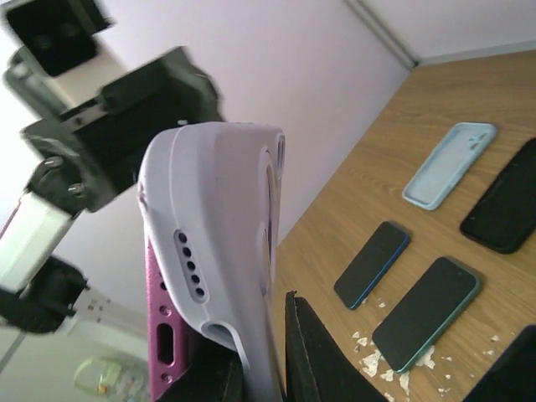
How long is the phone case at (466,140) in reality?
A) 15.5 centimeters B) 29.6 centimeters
A

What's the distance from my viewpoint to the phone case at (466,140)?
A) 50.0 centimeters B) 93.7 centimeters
A

